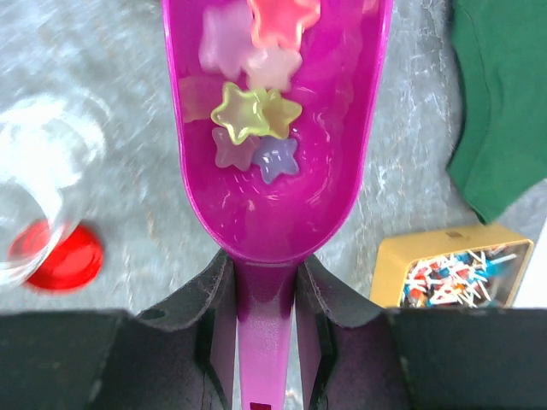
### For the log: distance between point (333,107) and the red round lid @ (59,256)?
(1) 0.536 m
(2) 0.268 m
(2)

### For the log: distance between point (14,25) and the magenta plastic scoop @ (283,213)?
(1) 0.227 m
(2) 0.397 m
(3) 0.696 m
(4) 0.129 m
(1)

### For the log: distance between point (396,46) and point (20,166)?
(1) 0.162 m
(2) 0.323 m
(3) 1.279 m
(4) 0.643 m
(2)

